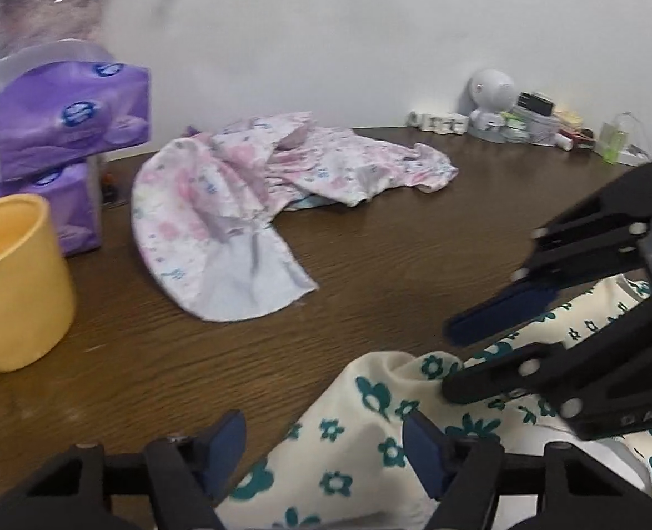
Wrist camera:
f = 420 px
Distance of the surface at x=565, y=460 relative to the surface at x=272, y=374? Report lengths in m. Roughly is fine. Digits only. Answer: 0.17
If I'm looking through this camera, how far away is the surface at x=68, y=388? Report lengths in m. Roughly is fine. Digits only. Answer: 0.20
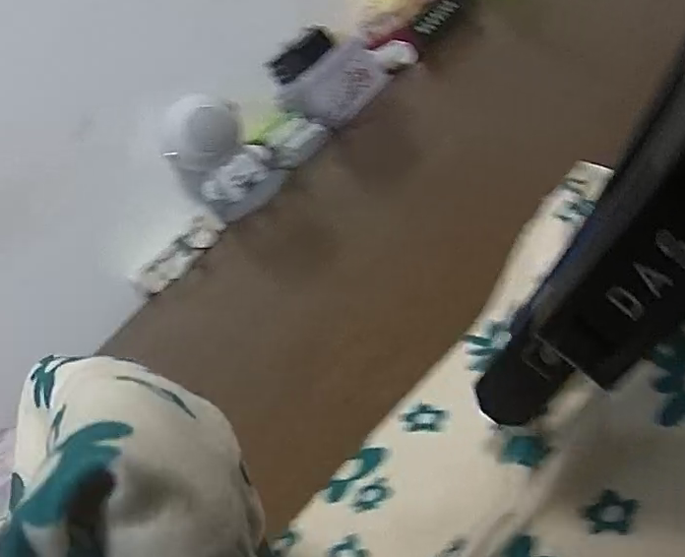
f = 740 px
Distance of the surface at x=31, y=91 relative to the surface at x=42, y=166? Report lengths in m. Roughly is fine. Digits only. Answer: 0.08
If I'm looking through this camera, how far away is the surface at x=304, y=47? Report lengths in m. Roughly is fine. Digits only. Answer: 0.79
